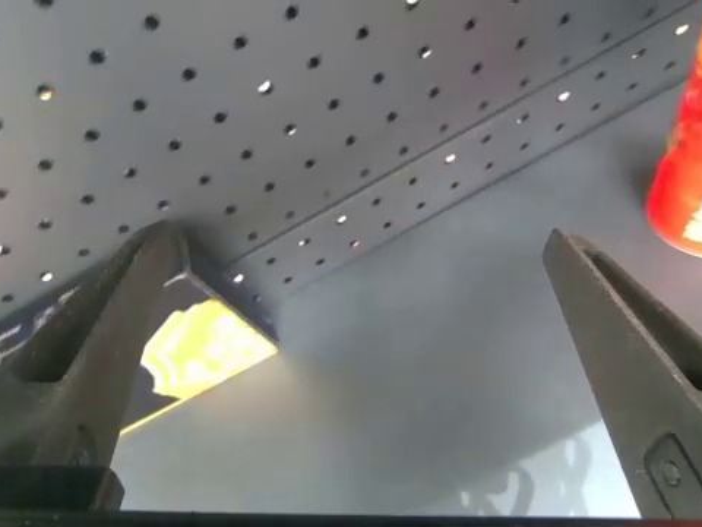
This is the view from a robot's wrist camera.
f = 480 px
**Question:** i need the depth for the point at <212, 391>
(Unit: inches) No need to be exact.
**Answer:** 12

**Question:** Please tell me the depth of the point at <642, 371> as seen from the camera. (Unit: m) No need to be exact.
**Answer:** 0.09

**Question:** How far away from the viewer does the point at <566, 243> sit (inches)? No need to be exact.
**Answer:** 5

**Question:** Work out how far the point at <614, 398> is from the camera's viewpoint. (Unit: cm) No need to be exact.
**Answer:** 10

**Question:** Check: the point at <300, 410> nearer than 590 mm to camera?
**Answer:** Yes.

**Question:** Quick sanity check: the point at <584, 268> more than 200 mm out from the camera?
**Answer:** No.

